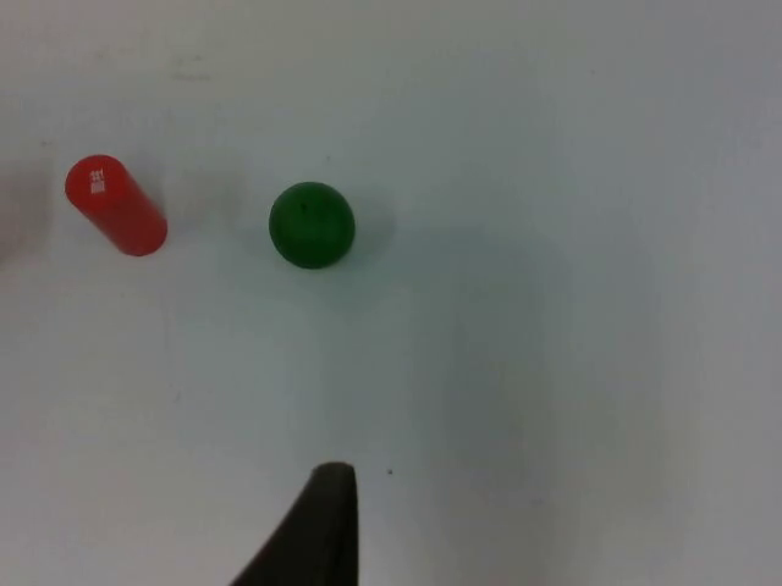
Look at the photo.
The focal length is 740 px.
In this image, the depth of the green ball is roughly 36.6 cm.
From the image, the width of the red cylinder is estimated at 2.9 cm.
Width-wise, the green ball comes in at 4.3 cm.
